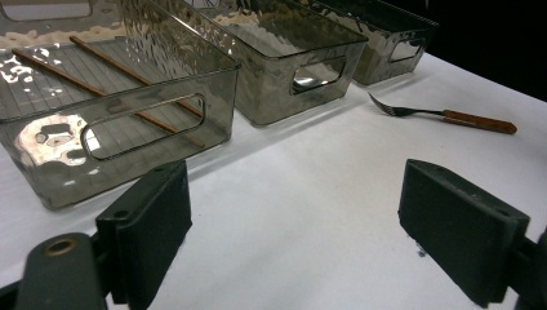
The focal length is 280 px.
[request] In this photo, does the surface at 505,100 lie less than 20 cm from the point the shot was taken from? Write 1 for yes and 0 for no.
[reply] 0
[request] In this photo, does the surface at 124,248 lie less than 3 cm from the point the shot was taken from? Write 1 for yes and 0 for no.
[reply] 0
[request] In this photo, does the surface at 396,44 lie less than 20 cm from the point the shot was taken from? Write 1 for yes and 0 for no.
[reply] 0
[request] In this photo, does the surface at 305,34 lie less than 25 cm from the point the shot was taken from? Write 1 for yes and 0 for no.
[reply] 0
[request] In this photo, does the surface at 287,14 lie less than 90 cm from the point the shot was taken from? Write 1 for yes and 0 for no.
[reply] 1
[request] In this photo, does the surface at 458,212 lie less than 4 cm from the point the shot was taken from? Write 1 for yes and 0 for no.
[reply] 0
